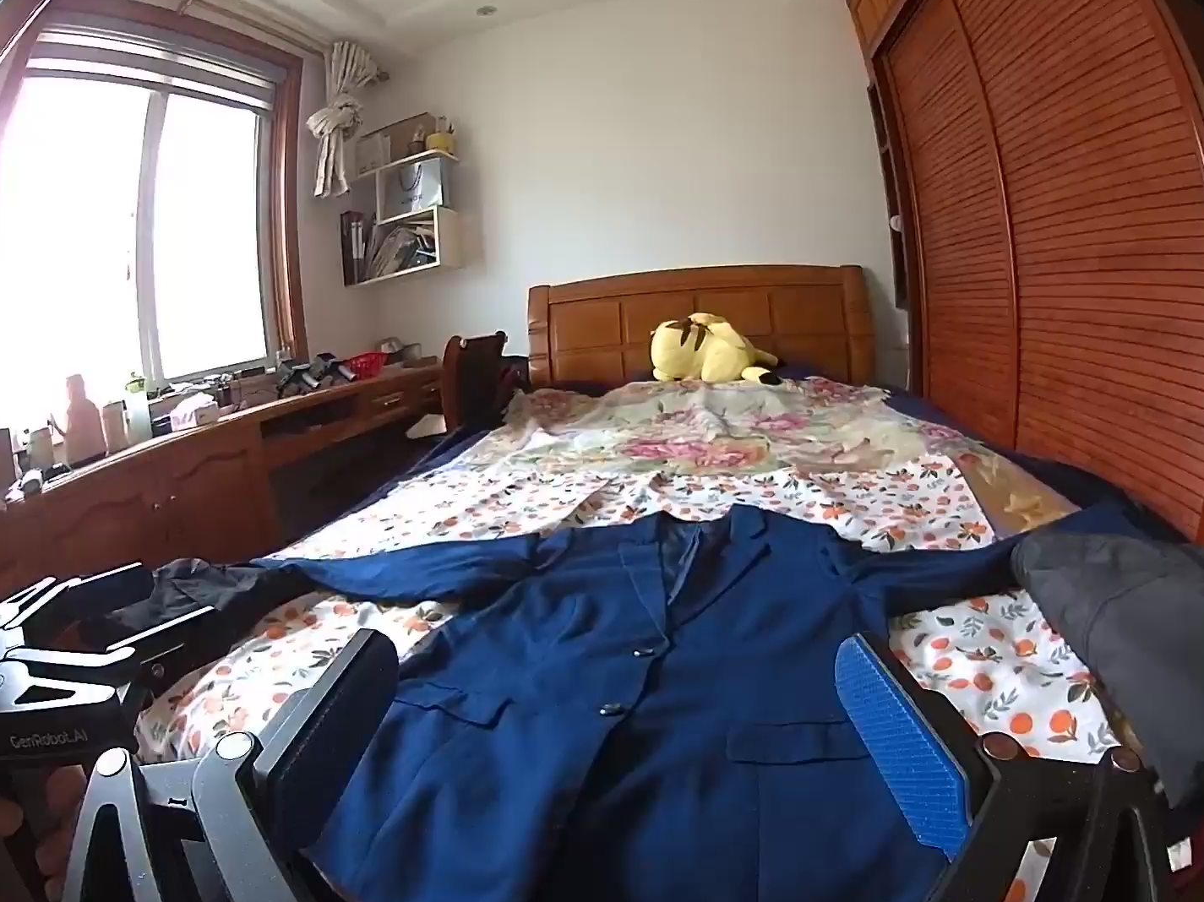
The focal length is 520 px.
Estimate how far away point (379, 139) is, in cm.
188.2
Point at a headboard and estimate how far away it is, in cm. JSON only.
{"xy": [589, 330], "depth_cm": 210.2}
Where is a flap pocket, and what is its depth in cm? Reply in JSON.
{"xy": [758, 742], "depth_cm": 33.4}
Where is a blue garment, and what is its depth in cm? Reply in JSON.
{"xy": [622, 753], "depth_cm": 34.2}
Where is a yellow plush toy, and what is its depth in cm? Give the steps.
Pixel: (697, 345)
Edge pixels: (650, 347), (755, 348)
Span in the image = √((755 − 650)² + (348 − 347)²) = 105 px
Physical span ≈ 38.3 cm
Distance = focal length × physical span ÷ span in the image = 520 × 38.3 ÷ 105 = 189.7 cm
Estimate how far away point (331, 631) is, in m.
0.544
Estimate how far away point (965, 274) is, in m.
1.160
